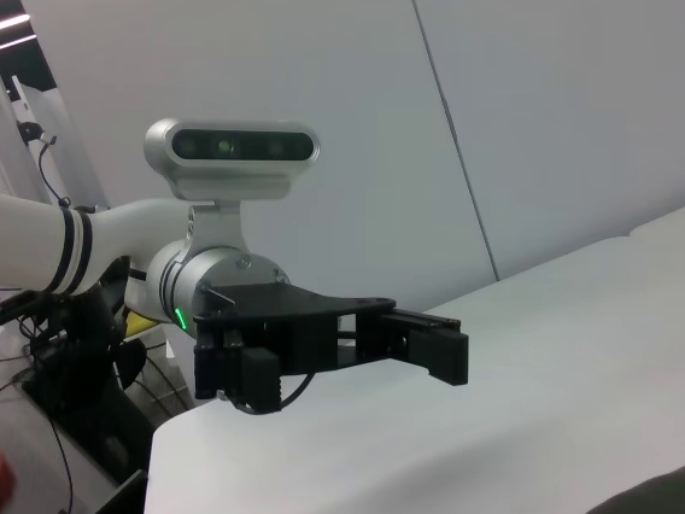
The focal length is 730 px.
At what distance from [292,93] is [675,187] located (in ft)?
1.668

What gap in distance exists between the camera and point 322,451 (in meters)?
0.619

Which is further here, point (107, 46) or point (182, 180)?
point (107, 46)

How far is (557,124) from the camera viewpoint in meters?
0.890

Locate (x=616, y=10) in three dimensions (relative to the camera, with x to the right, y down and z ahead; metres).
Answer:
(0.329, -0.296, 0.871)

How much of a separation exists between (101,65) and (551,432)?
58.2cm

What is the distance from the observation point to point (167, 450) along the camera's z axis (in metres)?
0.750

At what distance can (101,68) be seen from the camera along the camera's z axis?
0.785 meters

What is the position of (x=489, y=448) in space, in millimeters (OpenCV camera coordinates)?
(107, 139, 533)

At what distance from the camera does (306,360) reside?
1.204 ft

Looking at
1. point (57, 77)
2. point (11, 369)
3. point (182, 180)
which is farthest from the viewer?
point (11, 369)

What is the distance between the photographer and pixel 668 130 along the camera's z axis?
91.9 cm

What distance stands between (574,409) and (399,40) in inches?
18.72

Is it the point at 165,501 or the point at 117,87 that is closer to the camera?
the point at 165,501

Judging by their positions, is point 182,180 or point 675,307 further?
point 675,307

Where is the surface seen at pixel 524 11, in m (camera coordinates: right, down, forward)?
(0.212, -0.287, 0.852)

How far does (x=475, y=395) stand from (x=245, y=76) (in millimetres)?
430

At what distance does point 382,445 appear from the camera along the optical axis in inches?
23.29

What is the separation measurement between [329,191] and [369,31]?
7.31 inches

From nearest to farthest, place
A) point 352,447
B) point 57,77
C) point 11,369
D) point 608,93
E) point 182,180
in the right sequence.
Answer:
point 182,180, point 352,447, point 57,77, point 608,93, point 11,369

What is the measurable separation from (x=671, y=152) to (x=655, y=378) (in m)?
0.477

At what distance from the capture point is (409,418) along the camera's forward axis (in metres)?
0.628

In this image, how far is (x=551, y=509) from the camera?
0.440m
